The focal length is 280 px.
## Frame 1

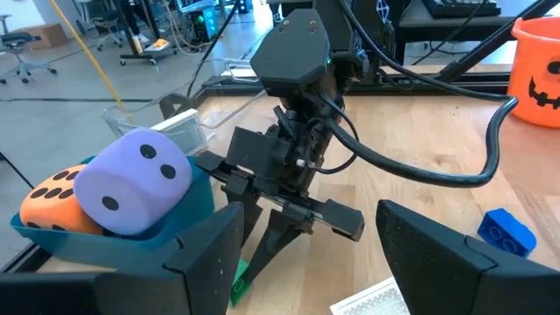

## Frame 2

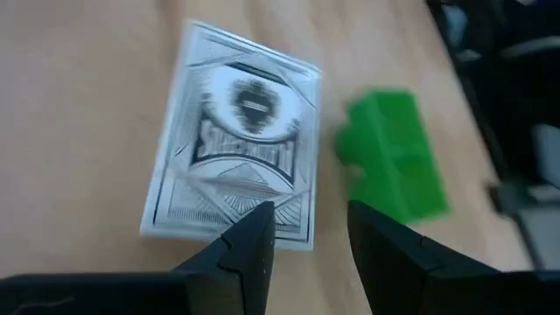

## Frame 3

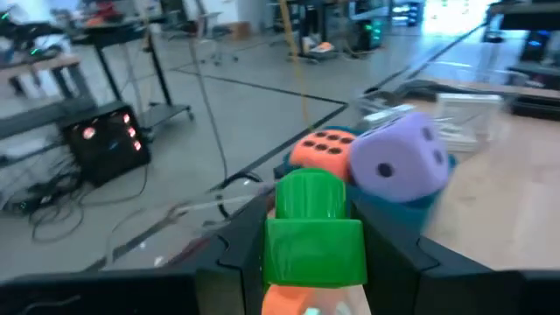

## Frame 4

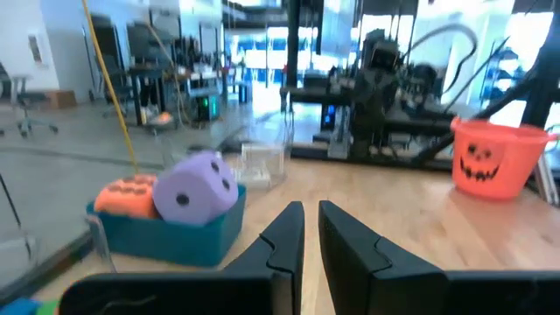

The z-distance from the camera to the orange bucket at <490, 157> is 51.4 centimeters.
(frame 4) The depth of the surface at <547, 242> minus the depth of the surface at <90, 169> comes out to -255.3 centimeters.
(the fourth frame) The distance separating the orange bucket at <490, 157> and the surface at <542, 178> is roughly 16.7 centimeters.
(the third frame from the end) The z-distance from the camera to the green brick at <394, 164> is 12.6 centimeters.
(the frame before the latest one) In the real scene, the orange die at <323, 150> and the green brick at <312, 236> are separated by 28.4 centimeters, point to point.
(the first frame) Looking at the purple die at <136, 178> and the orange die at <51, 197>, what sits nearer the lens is the purple die.
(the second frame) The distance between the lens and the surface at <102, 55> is 11.8 centimeters.
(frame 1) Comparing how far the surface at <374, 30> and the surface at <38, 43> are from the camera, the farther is the surface at <38, 43>.
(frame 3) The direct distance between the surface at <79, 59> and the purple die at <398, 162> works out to 271.2 centimeters.
